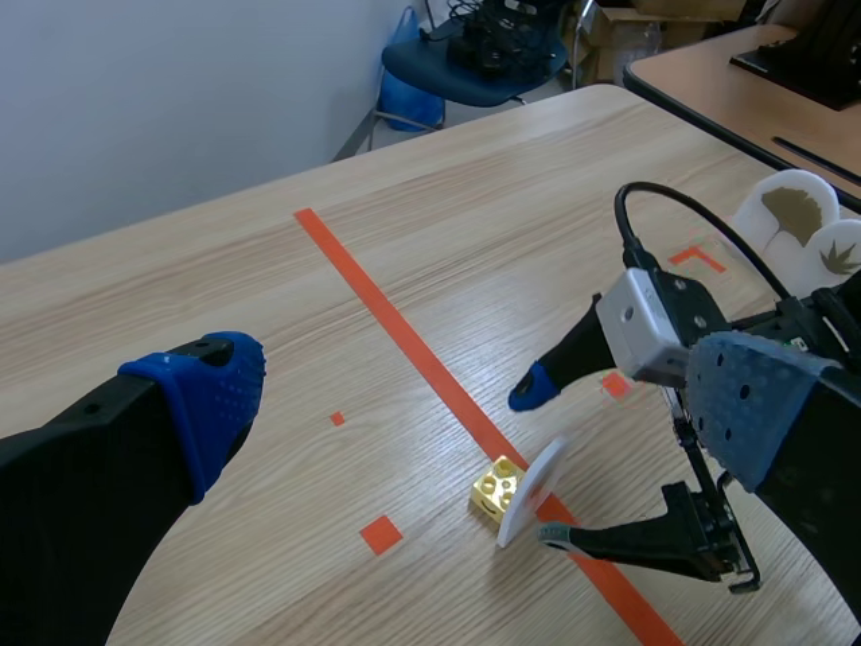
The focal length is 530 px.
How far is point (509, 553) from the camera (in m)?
0.331
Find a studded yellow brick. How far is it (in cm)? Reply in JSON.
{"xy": [494, 487], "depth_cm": 34.0}
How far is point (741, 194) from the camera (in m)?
0.616
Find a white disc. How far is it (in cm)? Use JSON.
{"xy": [540, 481], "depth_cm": 30.9}
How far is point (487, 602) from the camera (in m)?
0.312
